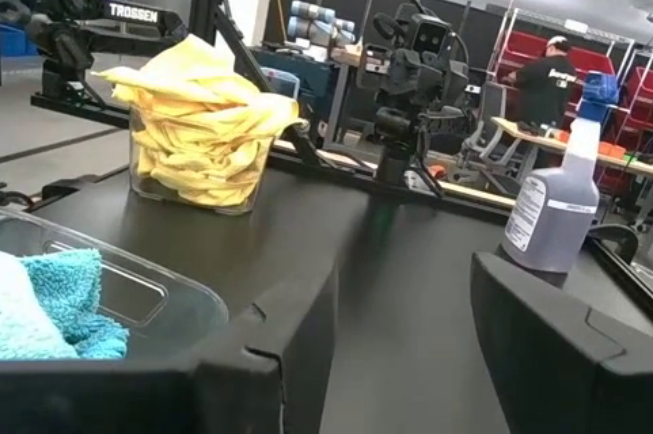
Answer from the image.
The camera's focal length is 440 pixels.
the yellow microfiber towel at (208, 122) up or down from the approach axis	down
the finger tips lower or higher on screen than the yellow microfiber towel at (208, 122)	lower
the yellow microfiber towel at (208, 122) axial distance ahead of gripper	39.8 cm
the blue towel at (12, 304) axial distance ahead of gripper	0.7 cm
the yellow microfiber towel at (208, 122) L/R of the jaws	left
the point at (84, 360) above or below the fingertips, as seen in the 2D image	below
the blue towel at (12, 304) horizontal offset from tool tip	11.0 cm left
